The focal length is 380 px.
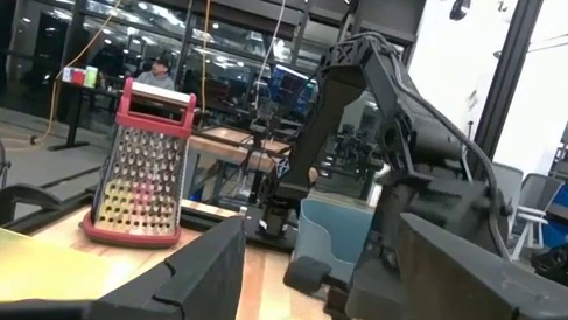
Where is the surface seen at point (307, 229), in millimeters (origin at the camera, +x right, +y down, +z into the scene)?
(36, 108, 586)

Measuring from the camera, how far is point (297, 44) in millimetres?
4709

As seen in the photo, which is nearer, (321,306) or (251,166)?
(321,306)

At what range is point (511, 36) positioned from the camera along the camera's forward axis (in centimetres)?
72.6

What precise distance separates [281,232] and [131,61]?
4.40m

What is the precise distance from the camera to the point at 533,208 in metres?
3.44

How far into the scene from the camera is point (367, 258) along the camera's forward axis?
34.3 centimetres

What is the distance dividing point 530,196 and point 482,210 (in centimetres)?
378.6

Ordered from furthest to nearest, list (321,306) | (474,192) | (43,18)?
(43,18)
(321,306)
(474,192)

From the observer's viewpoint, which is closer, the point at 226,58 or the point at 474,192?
the point at 474,192

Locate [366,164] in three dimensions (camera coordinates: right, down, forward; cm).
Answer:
(45.2, 2.3, 205.9)

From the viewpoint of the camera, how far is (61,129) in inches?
175.25

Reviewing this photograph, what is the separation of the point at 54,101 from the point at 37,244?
15.643ft

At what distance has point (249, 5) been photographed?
4.67 m

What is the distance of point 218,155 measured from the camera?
6.650ft

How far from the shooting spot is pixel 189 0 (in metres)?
4.60

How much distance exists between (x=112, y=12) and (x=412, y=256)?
17.143ft

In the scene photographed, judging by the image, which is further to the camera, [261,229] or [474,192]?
[261,229]

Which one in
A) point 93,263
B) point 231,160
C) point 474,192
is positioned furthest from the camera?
point 231,160

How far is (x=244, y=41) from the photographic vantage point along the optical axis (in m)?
4.68

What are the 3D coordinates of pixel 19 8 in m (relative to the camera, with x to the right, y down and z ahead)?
(-3.095, -1.764, 4.458)

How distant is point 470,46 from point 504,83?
4419 mm

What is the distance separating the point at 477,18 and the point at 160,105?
191.73 inches
